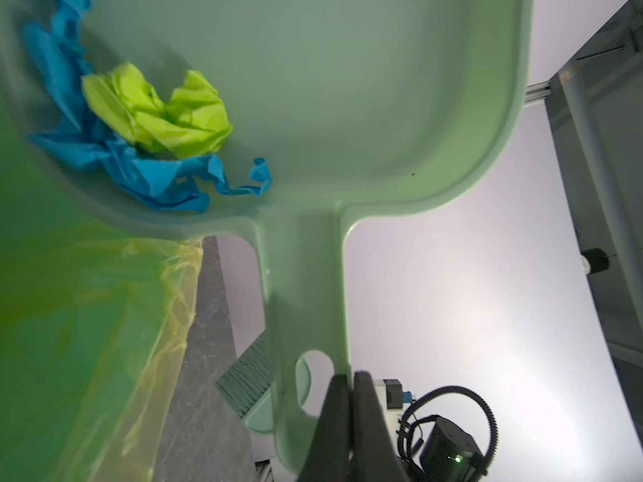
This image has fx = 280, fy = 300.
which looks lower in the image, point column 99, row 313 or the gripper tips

The gripper tips

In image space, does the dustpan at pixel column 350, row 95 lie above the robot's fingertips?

Yes

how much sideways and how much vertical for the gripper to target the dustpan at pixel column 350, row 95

Right: 0.2 inches; up: 3.3 inches

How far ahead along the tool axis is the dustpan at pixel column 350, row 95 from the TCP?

2.3 inches

